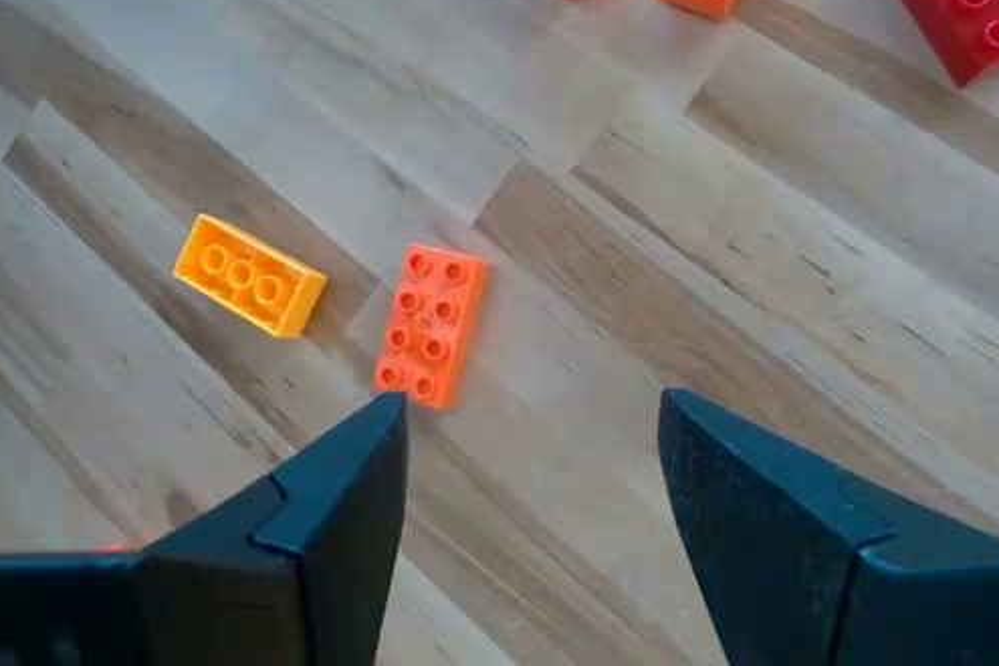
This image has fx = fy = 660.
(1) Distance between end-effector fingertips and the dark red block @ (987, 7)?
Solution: 9.5 in.
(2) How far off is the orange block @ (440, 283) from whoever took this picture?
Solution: 10.8 in.
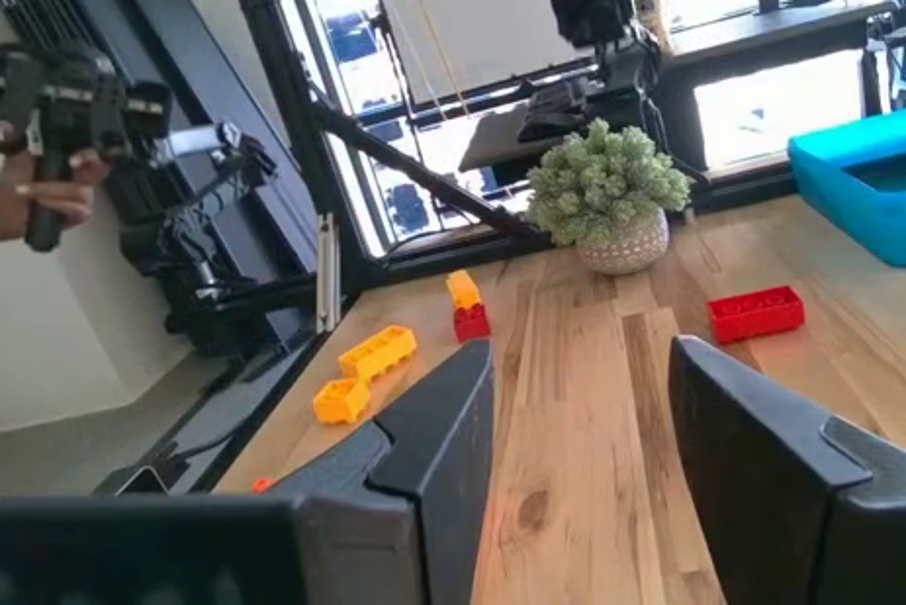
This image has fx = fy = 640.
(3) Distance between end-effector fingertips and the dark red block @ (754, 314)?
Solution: 15.3 in.
